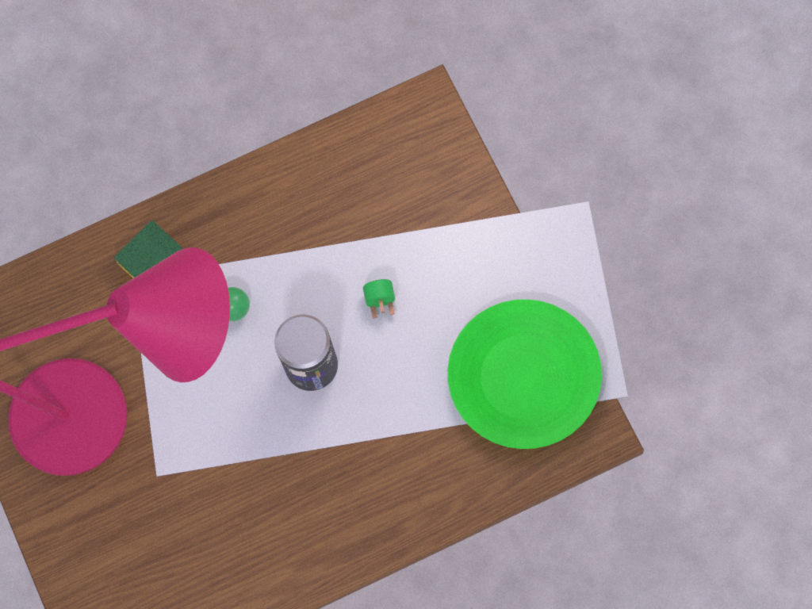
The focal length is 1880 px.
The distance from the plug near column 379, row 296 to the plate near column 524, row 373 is 0.7 ft.
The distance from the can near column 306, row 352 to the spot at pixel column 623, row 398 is 2.8 ft.
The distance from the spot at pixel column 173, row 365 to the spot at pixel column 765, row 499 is 4.1 ft.
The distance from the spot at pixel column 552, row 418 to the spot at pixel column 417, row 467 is 0.6 ft.
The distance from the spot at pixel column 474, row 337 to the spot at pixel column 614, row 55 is 3.1 ft.
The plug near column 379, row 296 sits 7.6 ft from the camera.
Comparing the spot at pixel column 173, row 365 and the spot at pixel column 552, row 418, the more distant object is the spot at pixel column 552, row 418.
